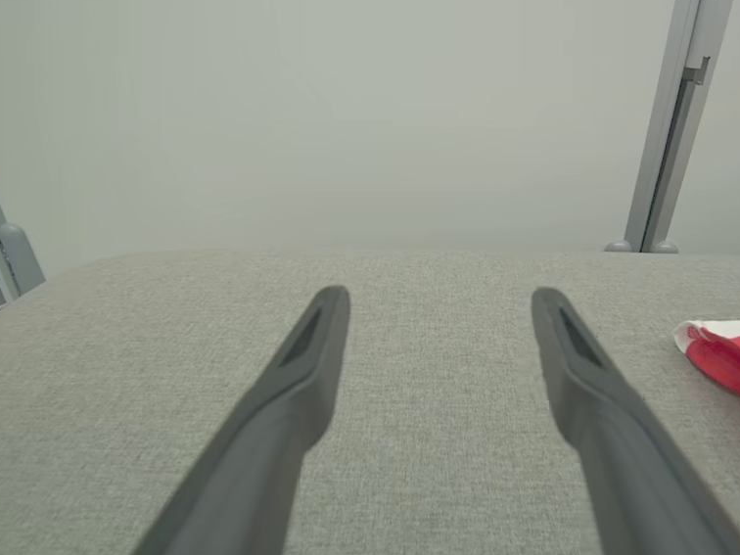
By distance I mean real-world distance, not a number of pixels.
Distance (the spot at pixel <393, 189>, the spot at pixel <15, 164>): 57.8 centimeters
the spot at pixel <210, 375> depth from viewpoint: 29.3 centimeters
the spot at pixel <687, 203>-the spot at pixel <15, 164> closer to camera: the spot at pixel <687, 203>
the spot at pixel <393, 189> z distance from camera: 70.4 centimeters
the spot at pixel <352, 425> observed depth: 24.4 centimeters
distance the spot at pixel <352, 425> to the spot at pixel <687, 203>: 63.1 centimeters
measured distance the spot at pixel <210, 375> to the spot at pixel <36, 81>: 65.4 centimeters
